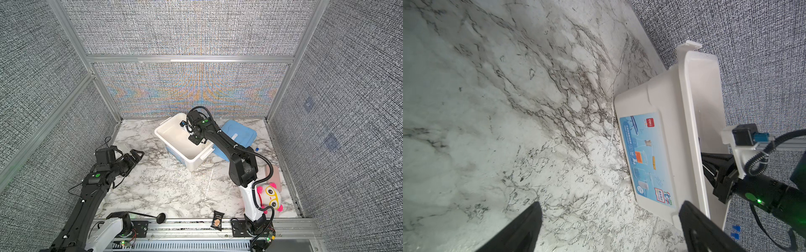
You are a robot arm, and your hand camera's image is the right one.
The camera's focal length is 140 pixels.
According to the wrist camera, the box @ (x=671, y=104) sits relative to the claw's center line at 2.1 centimeters up.
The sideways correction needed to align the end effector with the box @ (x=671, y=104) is 9.7 centimeters to the right.
